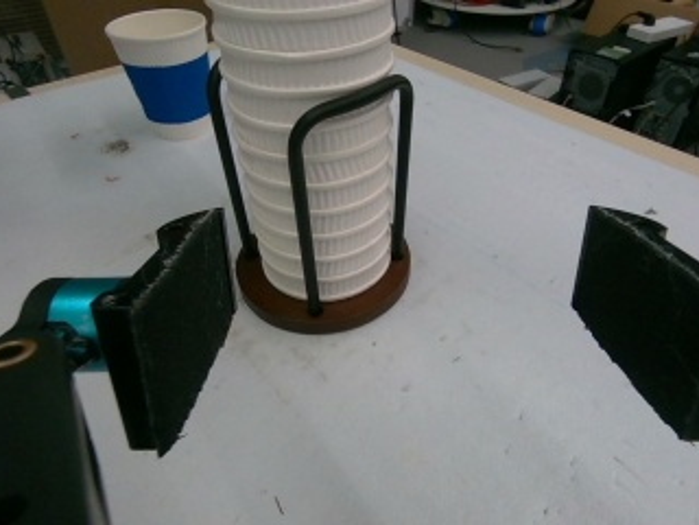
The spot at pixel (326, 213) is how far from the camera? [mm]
226 mm

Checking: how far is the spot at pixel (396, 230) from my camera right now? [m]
0.276 m

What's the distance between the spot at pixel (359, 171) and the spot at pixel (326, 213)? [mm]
25 mm

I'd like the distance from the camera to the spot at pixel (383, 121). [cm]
21.5 cm

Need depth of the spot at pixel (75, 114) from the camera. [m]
0.486 m

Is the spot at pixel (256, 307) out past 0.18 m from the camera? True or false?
true

